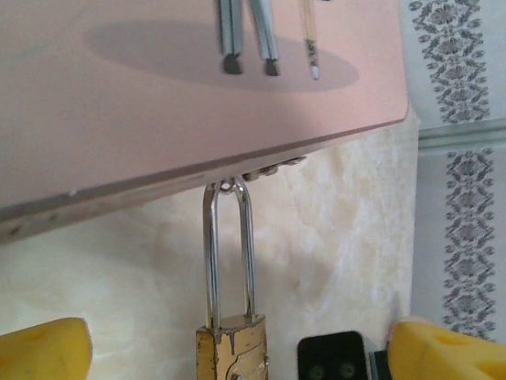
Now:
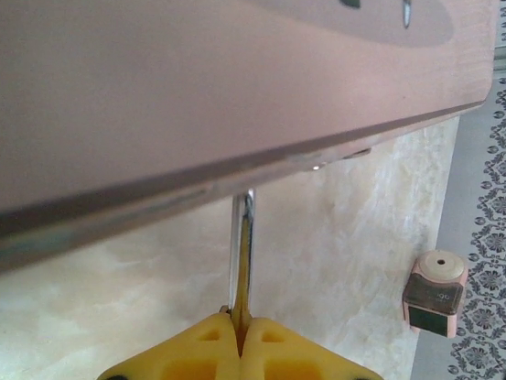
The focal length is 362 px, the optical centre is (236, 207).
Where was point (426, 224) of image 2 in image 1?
[397, 291]
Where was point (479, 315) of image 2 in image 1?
out of view
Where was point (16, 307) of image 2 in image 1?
out of view
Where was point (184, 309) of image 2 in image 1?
out of view
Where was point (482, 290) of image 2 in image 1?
hidden
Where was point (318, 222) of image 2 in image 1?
[285, 300]
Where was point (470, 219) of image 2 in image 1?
[440, 282]
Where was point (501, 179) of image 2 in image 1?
[462, 242]
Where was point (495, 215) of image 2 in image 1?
[462, 277]
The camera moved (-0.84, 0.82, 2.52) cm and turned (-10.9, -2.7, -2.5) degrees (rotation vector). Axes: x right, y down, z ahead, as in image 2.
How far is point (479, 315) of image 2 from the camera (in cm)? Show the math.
Match in image 1: out of view, so can't triangulate
Depth ≈ 55.0 cm
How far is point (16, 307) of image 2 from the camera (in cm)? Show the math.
Match in image 1: out of view, so can't triangulate
Depth ≈ 10.0 cm
